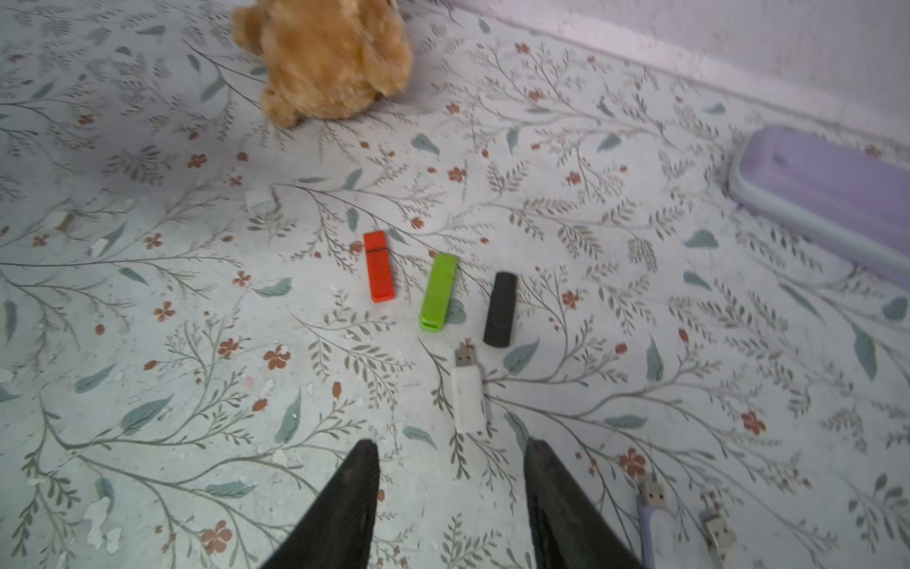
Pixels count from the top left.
**How far apart sideways are the gripper tips and the white usb drive, and in what direction in centimeters?**
0.9 centimetres to the right.

**How far must I push the gripper forward so the fingertips line up with the white usb drive in centimeters?**
Approximately 9.3 centimetres.

